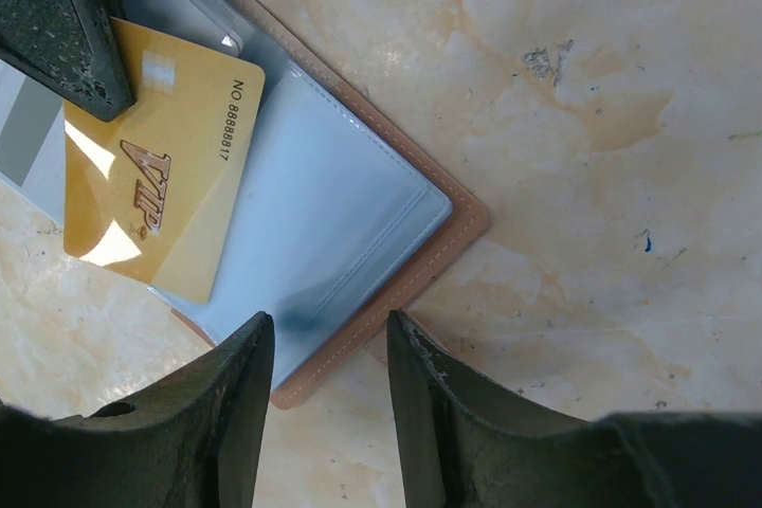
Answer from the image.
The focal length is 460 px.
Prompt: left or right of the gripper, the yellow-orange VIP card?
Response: Left

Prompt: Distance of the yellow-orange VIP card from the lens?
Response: 13.6 cm

